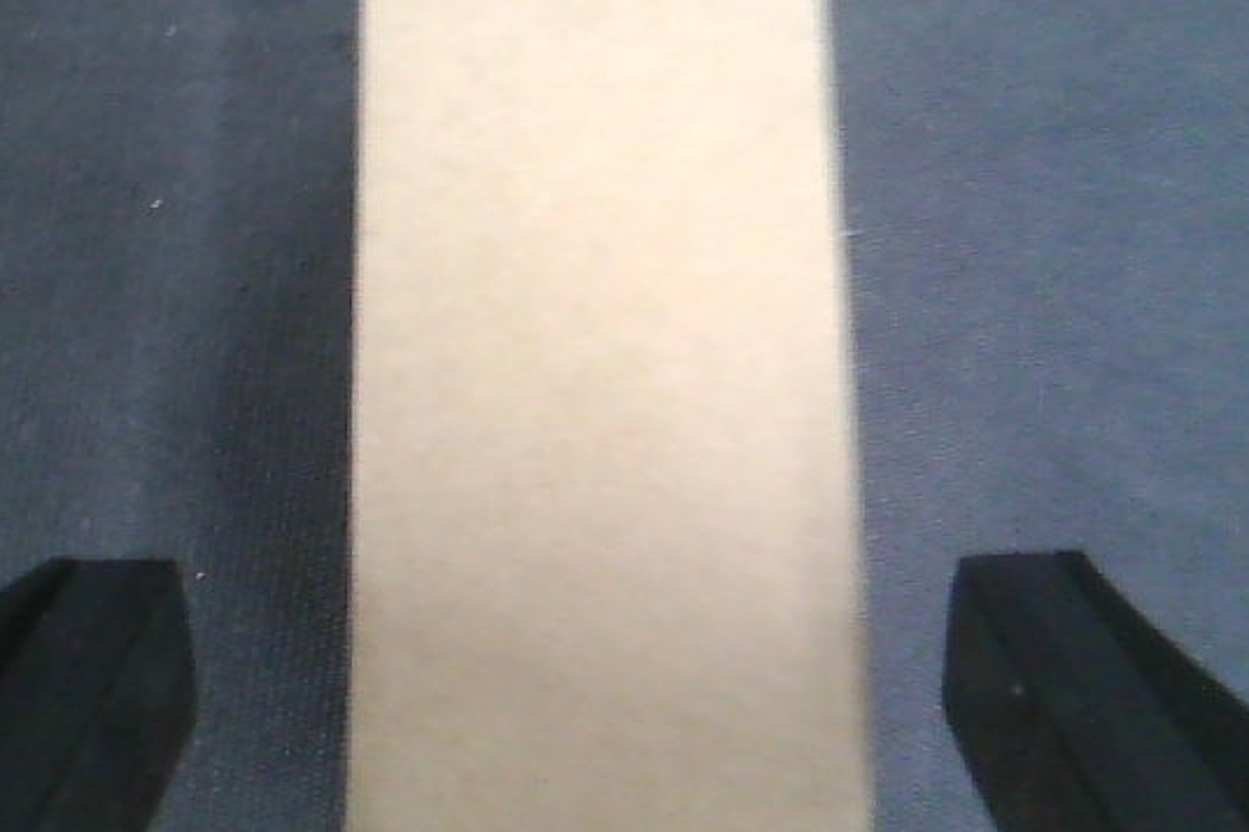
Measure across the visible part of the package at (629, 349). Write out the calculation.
Physical size: about 5.3 cm
Edges: (355, 349), (847, 349)
Size in pixels = 847 - 355 = 492 px
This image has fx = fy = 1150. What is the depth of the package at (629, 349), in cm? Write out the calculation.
Distance = focal length * physical size / size in pixels = 1150 * 5.3 / 492 = 12.4 cm
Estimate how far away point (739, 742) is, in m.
0.12
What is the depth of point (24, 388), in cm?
26.6
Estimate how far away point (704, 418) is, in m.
0.12
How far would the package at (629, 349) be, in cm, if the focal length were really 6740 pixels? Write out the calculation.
Distance = focal length * physical size / size in pixels = 6740 * 5.3 / 492 = 72.6 cm
